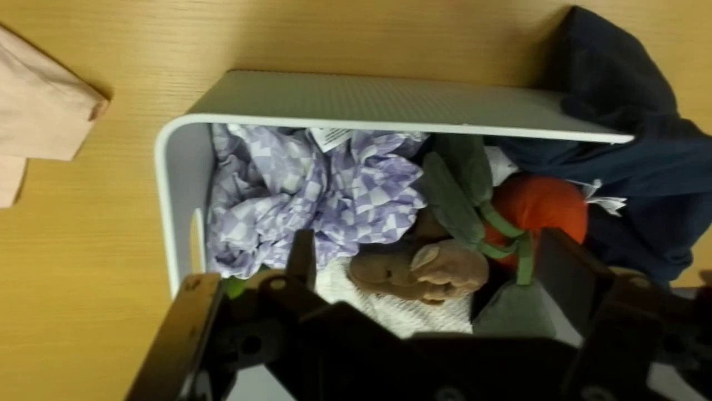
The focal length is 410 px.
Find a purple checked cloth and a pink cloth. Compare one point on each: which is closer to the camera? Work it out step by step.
Purple checked cloth: at (340, 192), depth ≈ 32.3 cm
Pink cloth: at (53, 106), depth ≈ 36.6 cm
Comparison: 32.3 < 36.6
Closer to the camera: purple checked cloth
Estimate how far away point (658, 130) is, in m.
0.27
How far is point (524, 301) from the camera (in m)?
0.33
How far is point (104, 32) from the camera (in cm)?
34.1
